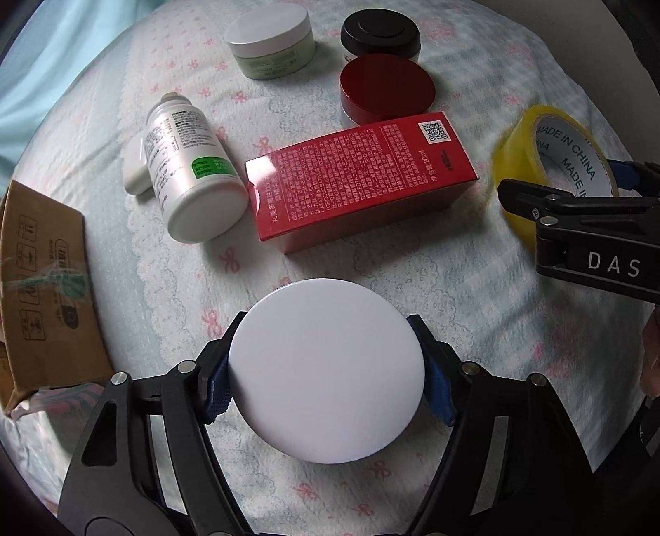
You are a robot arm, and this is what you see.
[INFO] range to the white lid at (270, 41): 12 cm
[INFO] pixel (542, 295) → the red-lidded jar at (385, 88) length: 14 cm
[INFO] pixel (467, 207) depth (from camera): 12 cm
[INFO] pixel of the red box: (363, 181)
